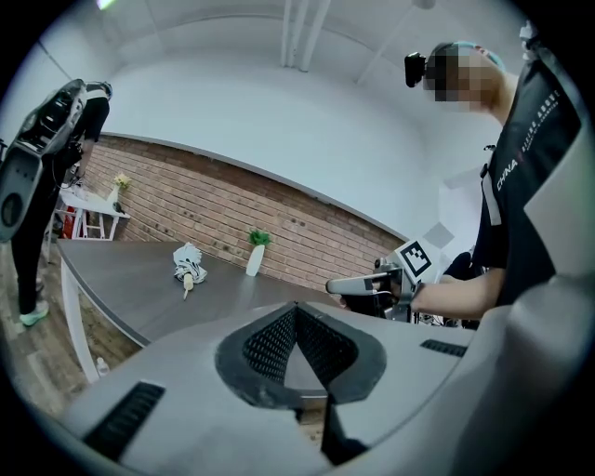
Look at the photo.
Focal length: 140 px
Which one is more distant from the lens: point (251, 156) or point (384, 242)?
Point (384, 242).

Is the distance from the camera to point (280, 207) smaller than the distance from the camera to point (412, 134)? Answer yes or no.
Yes.

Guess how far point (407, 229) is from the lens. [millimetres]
Approximately 1097 millimeters.

